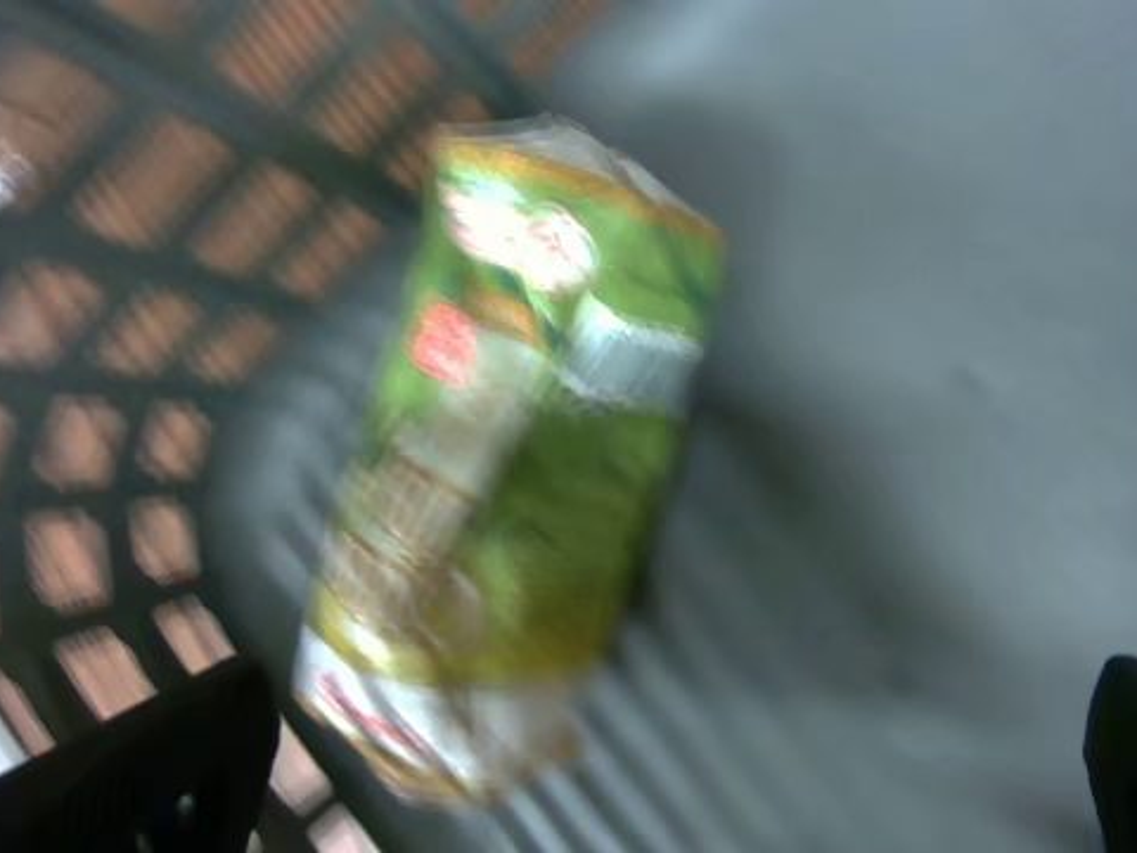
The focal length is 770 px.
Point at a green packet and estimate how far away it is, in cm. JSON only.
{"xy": [510, 472], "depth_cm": 15.1}
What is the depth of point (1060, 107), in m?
0.170
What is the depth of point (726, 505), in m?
0.187
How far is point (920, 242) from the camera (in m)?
0.177
